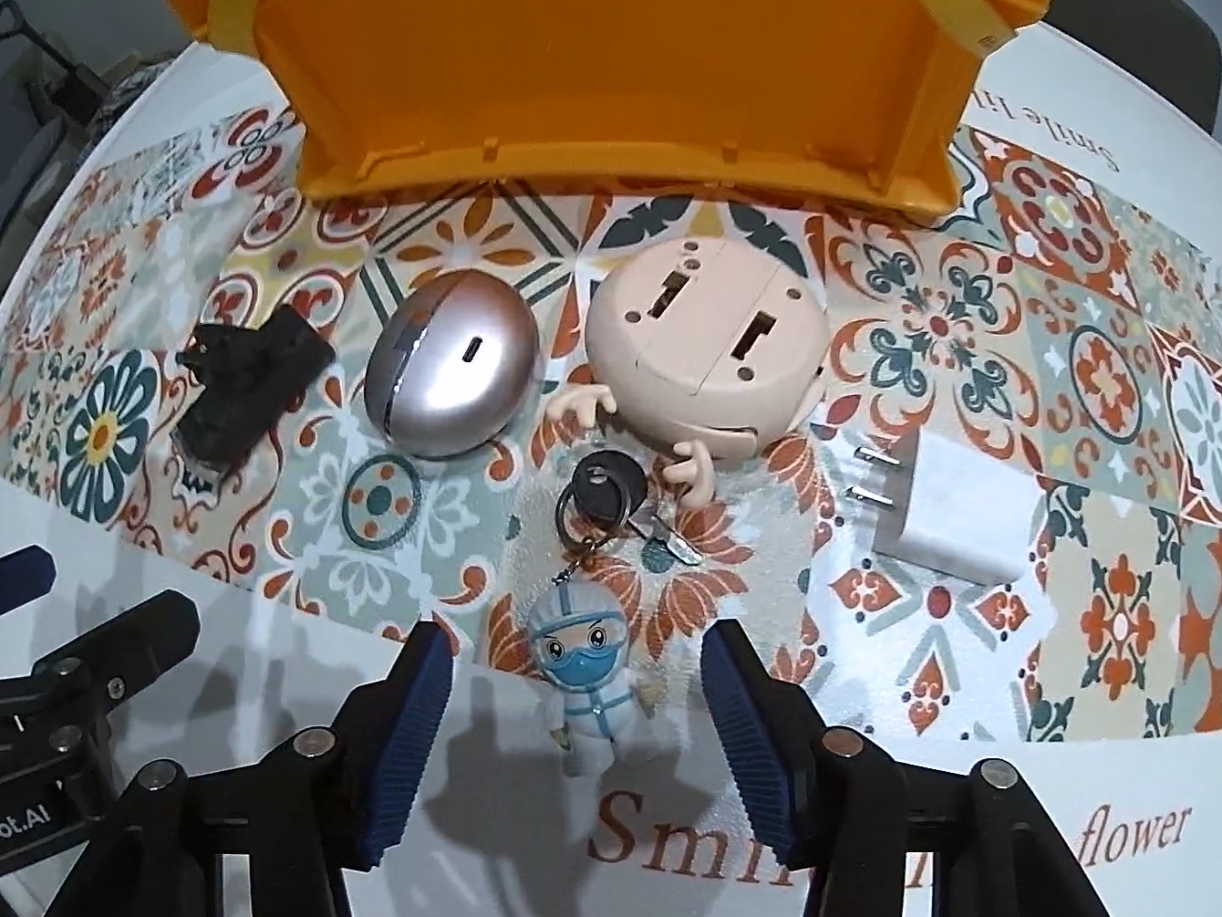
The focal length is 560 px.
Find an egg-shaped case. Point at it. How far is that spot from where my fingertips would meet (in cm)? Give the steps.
Where the fingertips would meet: at (578, 647), depth ≈ 12.9 cm
Egg-shaped case: at (451, 374), depth ≈ 15.7 cm
Ahead = object depth − fingertip depth = 15.7 − 12.9 = 2.8 cm
Right of the fingertips ≈ -3.6 cm
Down from the fingertips ≈ -7.0 cm
Straight-line distance = √(ahead² + right² + down²) = √(2.8² + (-3.6)² + (-7.0)²) = 8.4 cm
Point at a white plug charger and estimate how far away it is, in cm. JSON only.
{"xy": [948, 511], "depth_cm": 13.1}
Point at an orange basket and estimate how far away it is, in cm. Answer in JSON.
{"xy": [611, 46], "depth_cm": 14.3}
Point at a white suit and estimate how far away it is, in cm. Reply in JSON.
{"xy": [584, 684], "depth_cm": 13.5}
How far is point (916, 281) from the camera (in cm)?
17.6
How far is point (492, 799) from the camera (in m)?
0.150
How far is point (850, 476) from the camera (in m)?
0.161
